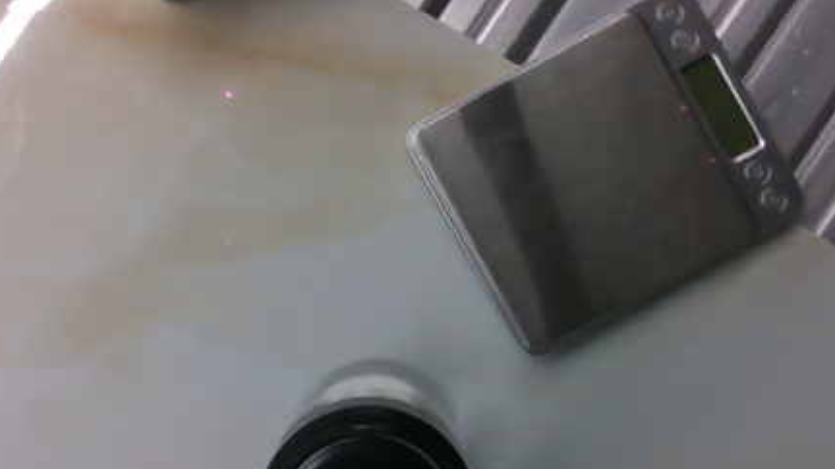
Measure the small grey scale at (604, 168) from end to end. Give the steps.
Real size: about 12.5 cm
Edges: (467, 251), (747, 95)
Size in the image = sqrt((747 - 467)^2 + (251 - 95)^2) = 321 px
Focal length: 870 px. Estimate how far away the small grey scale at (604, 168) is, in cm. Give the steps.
Depth = focal length * real size / size in the image = 870 * 12.5 / 321 = 33.9 cm
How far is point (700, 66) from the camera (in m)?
0.342
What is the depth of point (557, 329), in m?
0.341
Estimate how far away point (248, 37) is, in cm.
35.7
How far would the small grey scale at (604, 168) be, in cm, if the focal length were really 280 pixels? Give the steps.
Depth = focal length * real size / size in the image = 280 * 12.5 / 321 = 10.9 cm
